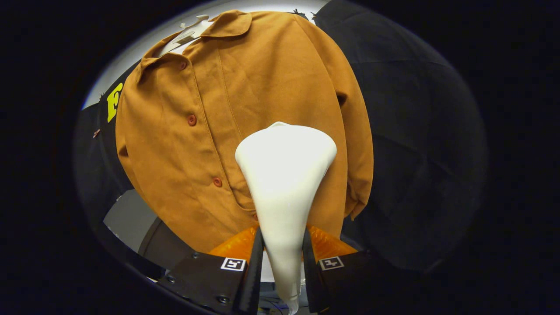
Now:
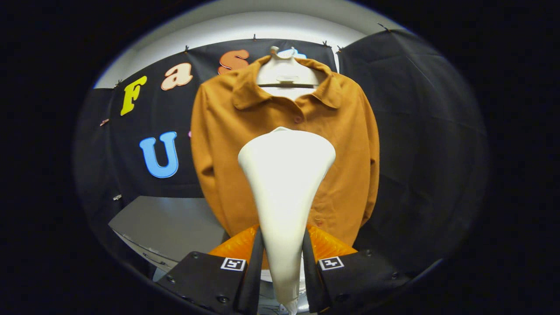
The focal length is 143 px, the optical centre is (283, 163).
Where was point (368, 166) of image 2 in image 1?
[334, 111]
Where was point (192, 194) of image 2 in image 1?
hidden
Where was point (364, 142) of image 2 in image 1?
[310, 65]
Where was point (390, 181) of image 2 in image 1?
[399, 150]
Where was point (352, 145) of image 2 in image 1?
[282, 73]
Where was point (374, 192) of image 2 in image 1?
[368, 165]
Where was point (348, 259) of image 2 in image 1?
on the gripper
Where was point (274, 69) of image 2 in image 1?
[180, 36]
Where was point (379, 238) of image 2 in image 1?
[388, 225]
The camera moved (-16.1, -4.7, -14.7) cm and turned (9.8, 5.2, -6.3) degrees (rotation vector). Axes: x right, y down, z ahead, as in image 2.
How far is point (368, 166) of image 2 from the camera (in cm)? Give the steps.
In image 1: (334, 111)
Lens distortion: too large to triangulate
Depth by eye ≈ 31.3 cm
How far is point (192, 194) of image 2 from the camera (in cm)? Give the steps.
In image 1: hidden, so can't triangulate
Depth by eye ≈ 79.3 cm
